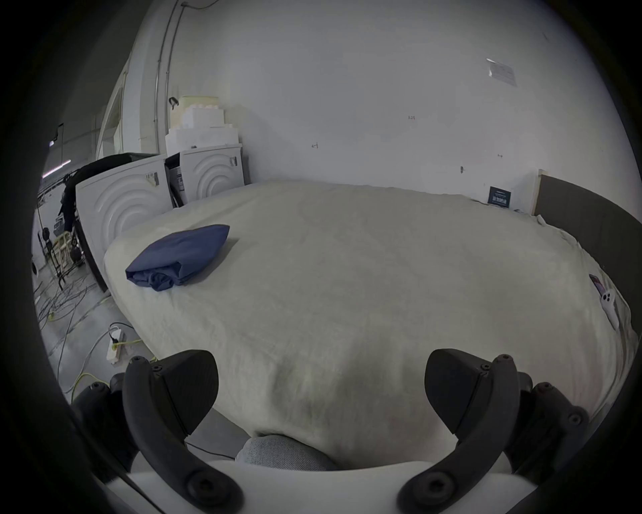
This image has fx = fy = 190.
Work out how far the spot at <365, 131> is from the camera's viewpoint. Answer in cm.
100.4 cm
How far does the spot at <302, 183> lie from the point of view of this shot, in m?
1.128 m
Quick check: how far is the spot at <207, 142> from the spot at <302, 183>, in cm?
75.1 cm
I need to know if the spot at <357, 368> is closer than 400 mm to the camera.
Yes
